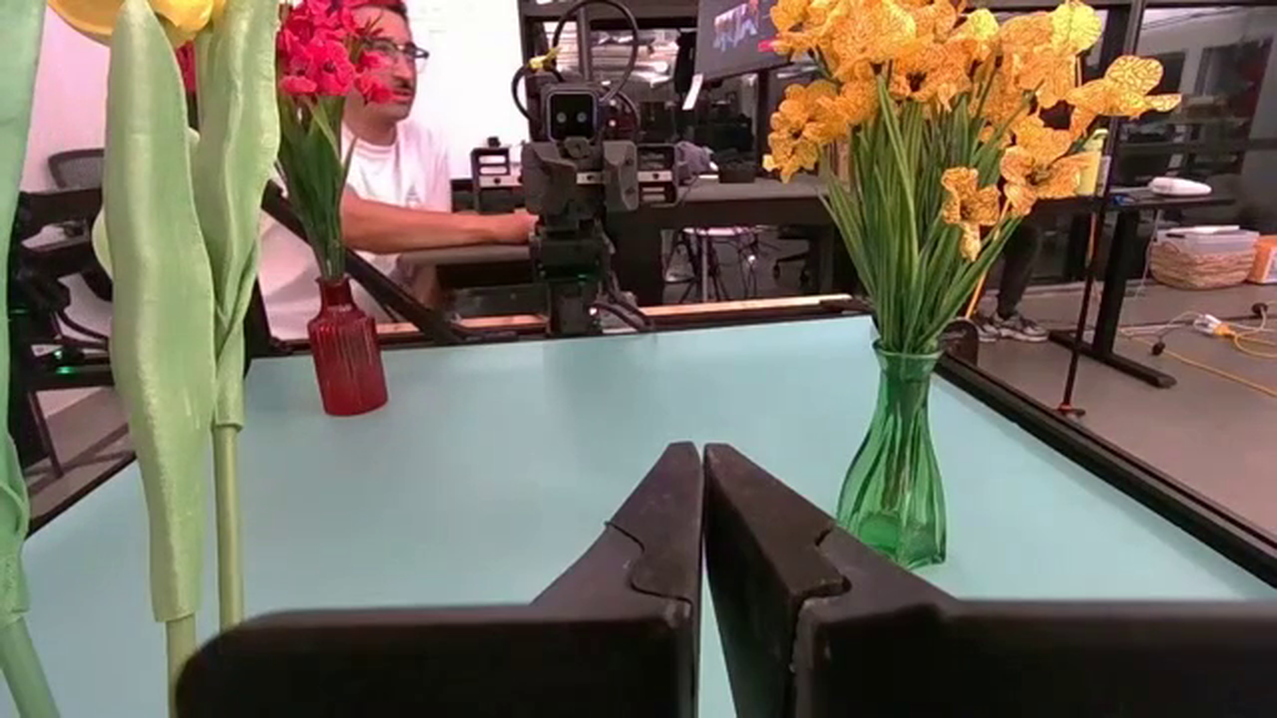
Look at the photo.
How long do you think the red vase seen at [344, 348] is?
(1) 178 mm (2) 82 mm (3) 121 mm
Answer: (3) 121 mm
